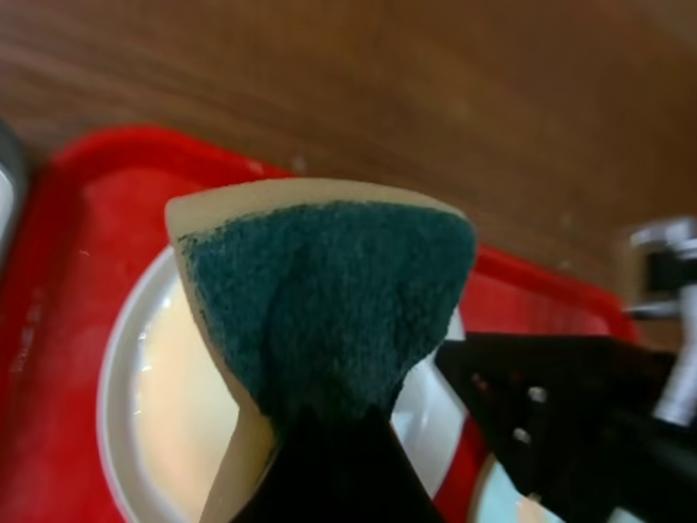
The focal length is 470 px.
[INFO] which farther the point at (7, 25) or the point at (337, 82): the point at (337, 82)
[INFO] depth to the point at (331, 160): 0.255 metres
[INFO] the point at (532, 343) observed depth: 0.212 metres
[INFO] the point at (577, 189) vs the point at (417, 54) depth delta: 0.063 metres
[INFO] measured depth of the point at (696, 480): 0.162 metres
[INFO] point-to-point distance the point at (337, 82)–the point at (696, 480): 0.236 metres
[INFO] d(the point at (417, 54), the point at (331, 160)): 0.094 metres
